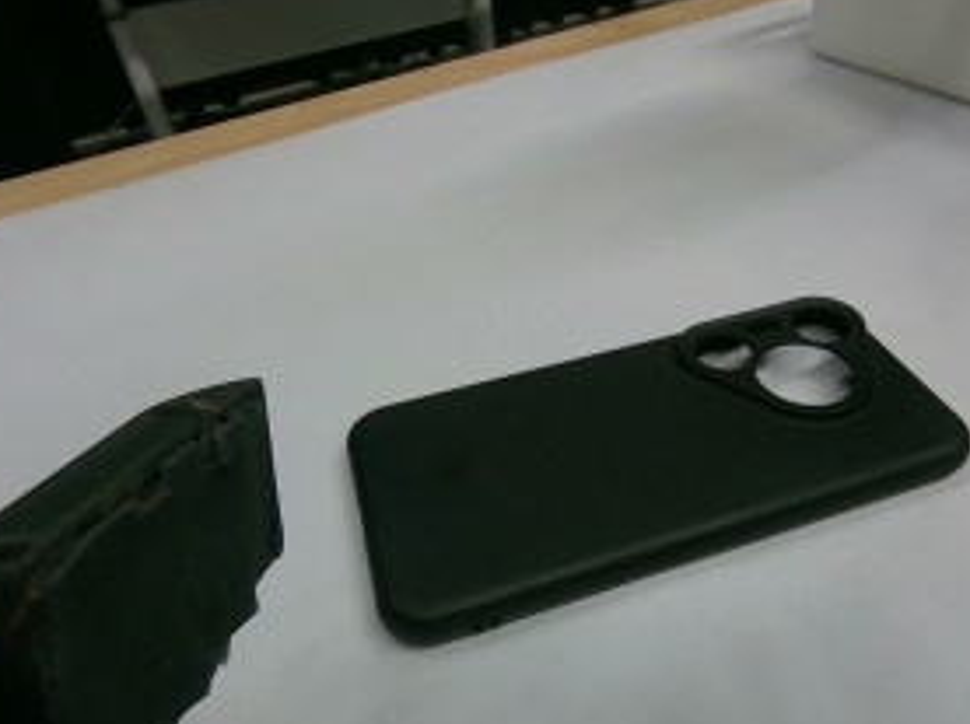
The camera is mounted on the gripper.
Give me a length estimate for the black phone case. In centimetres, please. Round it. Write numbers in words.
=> Sixteen centimetres.
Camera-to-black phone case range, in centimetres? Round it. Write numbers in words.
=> Twenty centimetres.
